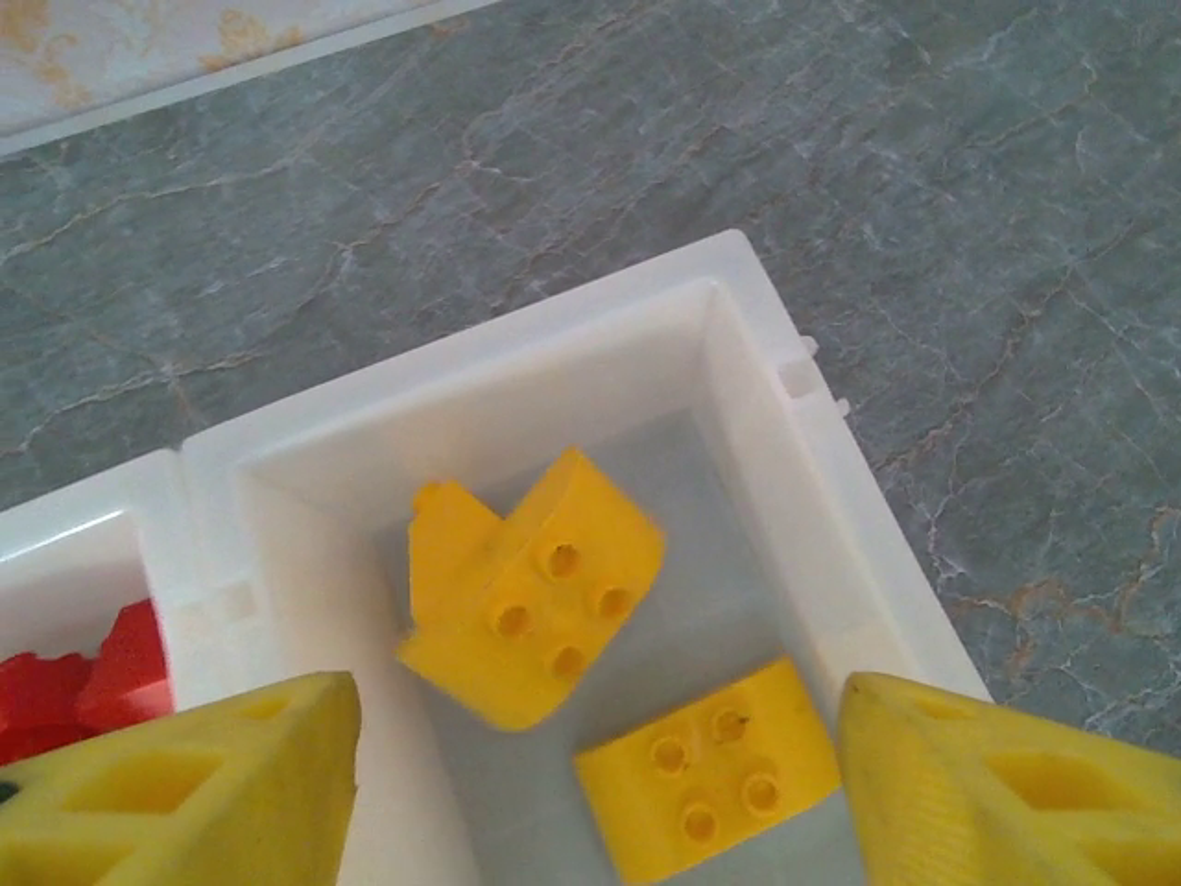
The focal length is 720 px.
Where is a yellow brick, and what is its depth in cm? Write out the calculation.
Location: (731, 765)
Opposite edges: (601, 826), (821, 722)
Apparent span = √((821 − 601)² + (826 − 722)²) = 243 px
Physical span ≈ 6.0 cm
Depth = focal length × physical span ÷ apparent span = 720 × 6.0 ÷ 243 = 17.8 cm
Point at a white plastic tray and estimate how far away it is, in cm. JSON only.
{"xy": [670, 368], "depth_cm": 17.5}
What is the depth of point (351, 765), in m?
0.09
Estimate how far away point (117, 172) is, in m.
0.26
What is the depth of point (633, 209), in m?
0.24
